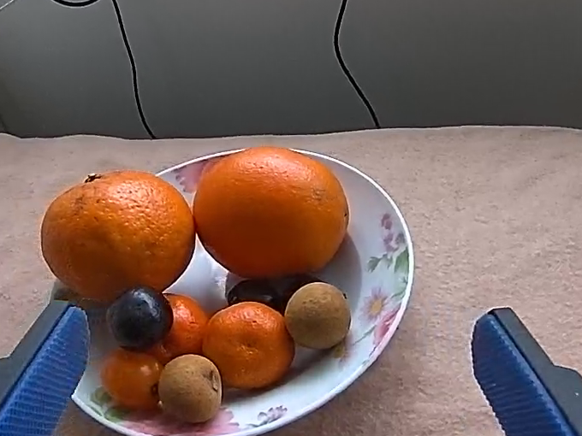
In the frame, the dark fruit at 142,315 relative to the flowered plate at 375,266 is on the left.
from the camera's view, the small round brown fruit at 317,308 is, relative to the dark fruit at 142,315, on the right.
